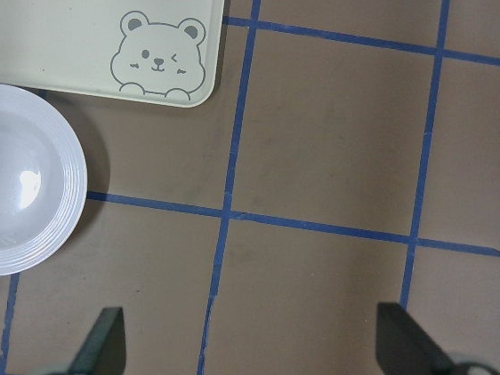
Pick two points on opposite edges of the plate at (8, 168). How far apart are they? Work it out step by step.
Actual span ≈ 22.1 cm
Edge pixels: (8, 85), (8, 274)
Apparent span = 274 - 85 = 189 px
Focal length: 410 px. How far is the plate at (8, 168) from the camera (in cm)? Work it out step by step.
Distance = focal length * actual span / apparent span = 410 * 22.1 / 189 = 47.9 cm
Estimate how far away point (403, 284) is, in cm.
52.1
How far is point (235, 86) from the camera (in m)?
0.511
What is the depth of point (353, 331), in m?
0.521
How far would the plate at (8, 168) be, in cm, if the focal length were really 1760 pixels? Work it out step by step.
Distance = focal length * actual span / apparent span = 1760 * 22.1 / 189 = 205.8 cm
